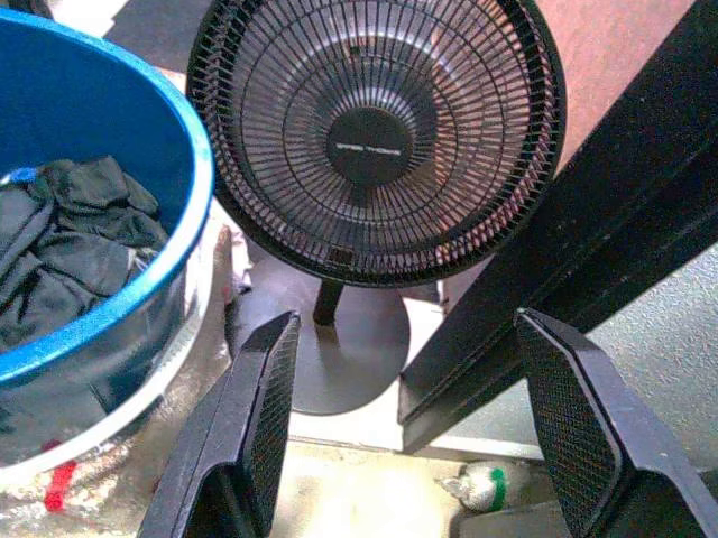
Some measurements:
Prompt: Of point 154,378 and point 182,407, which has the smaller depth?
Response: The nearer one is point 154,378.

Prompt: Of point 296,247 and point 422,21, which has the smaller depth?
Response: The nearer one is point 422,21.

Prompt: Of point 601,33 and point 356,58, which has the smaller depth?
Response: The nearer one is point 356,58.

Prompt: Point 377,193 is how far from the camera?
Response: Roughly 44.9cm.

Prompt: Can you measure point 182,407 to point 154,378?
Response: Looks like 20.8cm.

Prompt: If you stretched a string from point 601,33 straight to point 377,193, how long would it be?
Response: Roughly 31.2cm.

